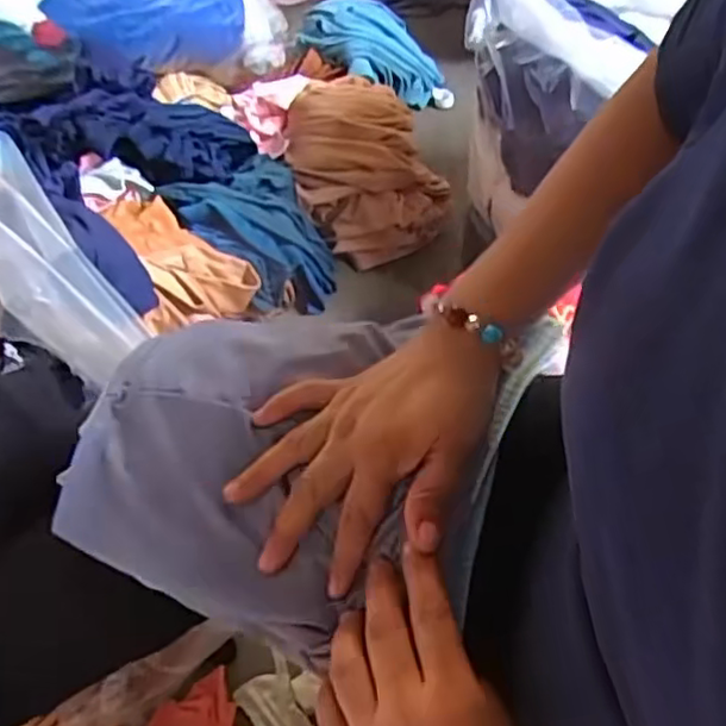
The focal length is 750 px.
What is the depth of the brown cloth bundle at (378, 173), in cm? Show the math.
Edges: (318, 79), (405, 257)
Real span ≈ 25.9 cm
Span in pixels = sqrt((405 - 318)^2 + (257 - 79)^2) = 198 px
Distance = focal length * real span / span in pixels = 750 * 25.9 / 198 = 98.1 cm
